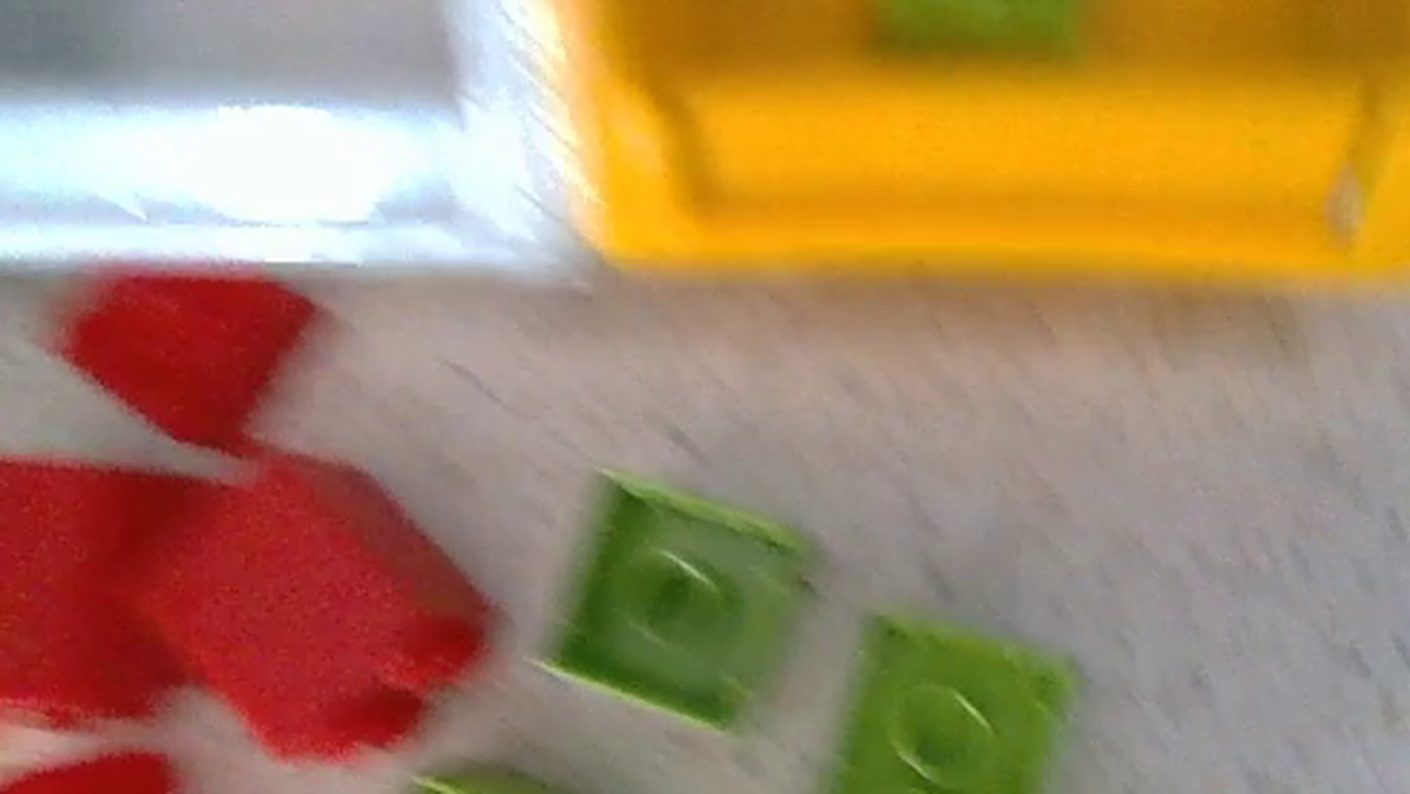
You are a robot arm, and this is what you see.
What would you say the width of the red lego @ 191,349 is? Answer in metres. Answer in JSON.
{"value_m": 0.032}
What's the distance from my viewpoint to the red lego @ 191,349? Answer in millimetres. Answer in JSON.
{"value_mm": 187}
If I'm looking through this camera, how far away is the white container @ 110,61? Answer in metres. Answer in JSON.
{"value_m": 0.213}
